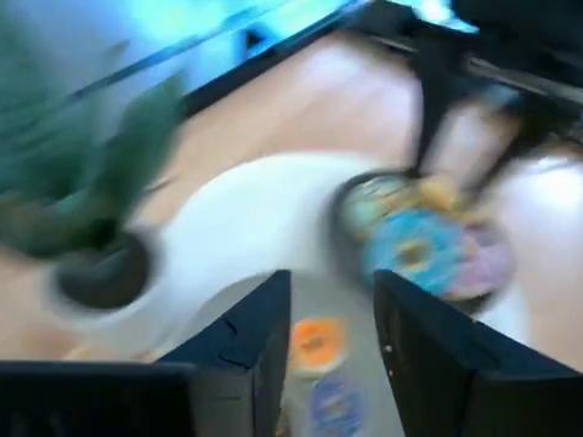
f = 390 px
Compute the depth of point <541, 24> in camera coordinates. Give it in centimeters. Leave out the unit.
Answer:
17.4
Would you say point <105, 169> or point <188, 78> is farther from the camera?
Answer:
point <188, 78>
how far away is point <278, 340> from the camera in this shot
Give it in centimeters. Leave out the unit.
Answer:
8.6
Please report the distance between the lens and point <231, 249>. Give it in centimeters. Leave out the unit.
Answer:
40.3
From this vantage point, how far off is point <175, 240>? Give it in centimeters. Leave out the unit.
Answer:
40.1
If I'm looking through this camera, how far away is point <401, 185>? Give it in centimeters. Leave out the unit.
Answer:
44.5
